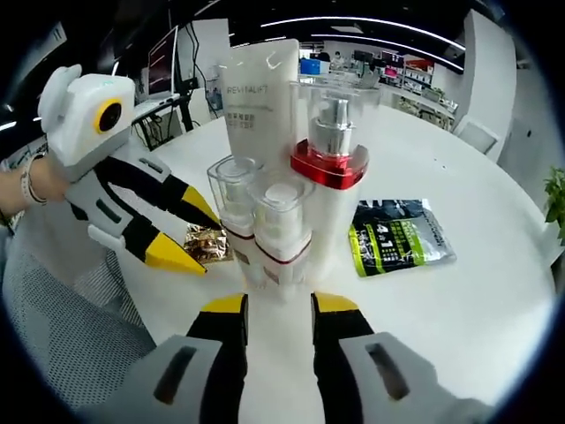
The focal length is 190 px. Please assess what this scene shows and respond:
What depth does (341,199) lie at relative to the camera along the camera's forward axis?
0.292 feet

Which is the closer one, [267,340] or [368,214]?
[267,340]

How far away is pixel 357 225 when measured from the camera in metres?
0.215

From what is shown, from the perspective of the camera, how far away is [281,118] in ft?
0.290

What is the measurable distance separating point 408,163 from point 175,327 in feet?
1.570

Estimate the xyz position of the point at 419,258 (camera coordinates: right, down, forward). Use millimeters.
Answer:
(165, 56, 171)

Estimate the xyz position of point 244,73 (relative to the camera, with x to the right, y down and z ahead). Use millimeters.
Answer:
(-21, -76, 81)

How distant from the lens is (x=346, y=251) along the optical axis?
194mm

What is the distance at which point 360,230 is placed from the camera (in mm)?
209

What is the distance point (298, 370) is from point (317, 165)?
15.5 centimetres

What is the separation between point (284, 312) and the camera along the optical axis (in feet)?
0.497

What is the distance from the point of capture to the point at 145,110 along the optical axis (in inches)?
14.68

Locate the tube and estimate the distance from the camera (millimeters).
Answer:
(258, 102), 88 millimeters

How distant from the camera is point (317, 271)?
0.484 ft

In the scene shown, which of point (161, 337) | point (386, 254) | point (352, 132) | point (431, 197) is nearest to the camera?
point (352, 132)

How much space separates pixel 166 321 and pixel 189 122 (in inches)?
29.32

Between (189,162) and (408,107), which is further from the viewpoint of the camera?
(408,107)

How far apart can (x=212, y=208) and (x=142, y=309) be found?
0.554 feet
